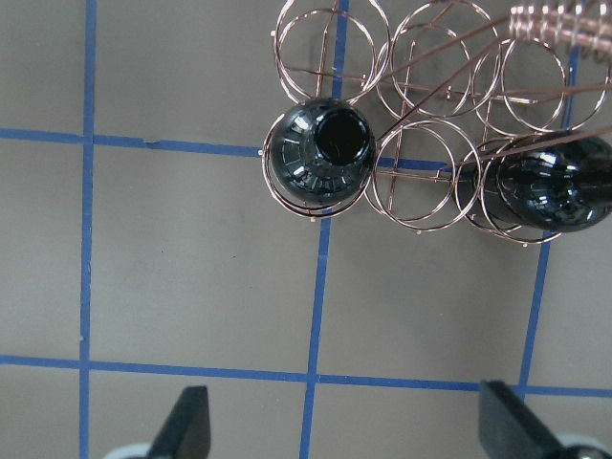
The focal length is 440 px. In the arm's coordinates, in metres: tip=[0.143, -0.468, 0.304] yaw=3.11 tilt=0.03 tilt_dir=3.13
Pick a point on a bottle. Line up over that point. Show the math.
Bottle: at (321, 141)
Spot straight below the gripper: (312, 257)
Error right in the picture ≈ -0.004 m
Error up in the picture ≈ 0.094 m
Picture right, in the arm's axes = (cos(yaw), sin(yaw)) = (cos(3.11), sin(3.11)) = (-1.000, 0.032)
Picture up, in the arm's axes = (-sin(yaw), cos(yaw)) = (-0.032, -1.000)
Move = error right · picture right + error up · picture up = -0.004 · (-1.000, 0.032) + 0.094 · (-0.032, -1.000) = (0.001, -0.094) m
Goal = tip + move = (0.143, -0.468) + (0.001, -0.094) = (0.144, -0.562) m
Length of the move = √(0.001² + (-0.094)²) = 0.094 m
Lined up to begin with (within 0.02 m)? 0.094 ≥ 0.02, so no
